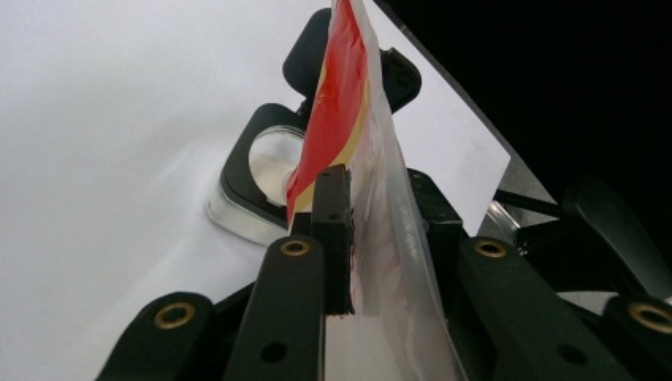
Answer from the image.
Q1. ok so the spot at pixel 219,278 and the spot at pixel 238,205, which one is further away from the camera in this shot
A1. the spot at pixel 219,278

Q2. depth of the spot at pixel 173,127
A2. 0.275 m

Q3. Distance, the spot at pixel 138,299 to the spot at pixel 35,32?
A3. 0.207 m

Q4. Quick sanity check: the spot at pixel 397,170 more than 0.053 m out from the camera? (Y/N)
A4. Y

